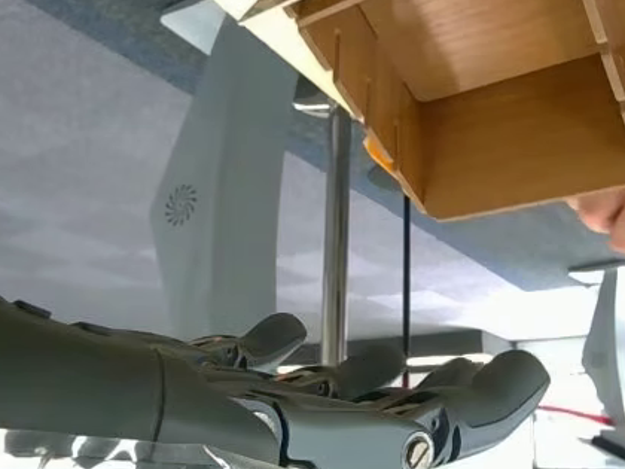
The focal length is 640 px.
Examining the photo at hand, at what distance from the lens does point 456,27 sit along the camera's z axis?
278 mm

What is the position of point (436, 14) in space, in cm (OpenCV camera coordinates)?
(5.4, -9.6, 27.5)

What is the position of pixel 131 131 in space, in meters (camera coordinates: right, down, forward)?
(-0.619, -0.355, 2.245)

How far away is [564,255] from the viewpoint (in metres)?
3.379

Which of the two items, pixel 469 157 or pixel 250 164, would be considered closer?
pixel 469 157

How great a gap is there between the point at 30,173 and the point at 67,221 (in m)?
0.534

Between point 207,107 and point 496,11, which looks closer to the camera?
point 496,11

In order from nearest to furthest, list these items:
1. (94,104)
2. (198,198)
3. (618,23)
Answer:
(618,23) < (198,198) < (94,104)

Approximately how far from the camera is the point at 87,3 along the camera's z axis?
160.9cm

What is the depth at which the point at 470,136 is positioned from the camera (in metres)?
0.294

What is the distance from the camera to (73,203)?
2.914 meters

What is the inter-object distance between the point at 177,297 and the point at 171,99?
90.2cm

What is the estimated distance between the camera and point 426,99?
1.024 feet

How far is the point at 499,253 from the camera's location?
3382mm

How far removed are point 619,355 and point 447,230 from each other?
1183 mm

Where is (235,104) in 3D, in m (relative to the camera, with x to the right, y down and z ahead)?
(-0.166, -0.286, 1.421)

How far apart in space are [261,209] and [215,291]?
241mm

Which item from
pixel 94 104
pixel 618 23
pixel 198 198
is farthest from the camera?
pixel 94 104

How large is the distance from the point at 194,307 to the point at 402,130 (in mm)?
1049

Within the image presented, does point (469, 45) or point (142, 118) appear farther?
point (142, 118)

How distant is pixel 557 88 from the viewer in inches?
10.86

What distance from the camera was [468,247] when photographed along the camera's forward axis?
329.7 centimetres

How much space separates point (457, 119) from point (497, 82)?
0.99 inches
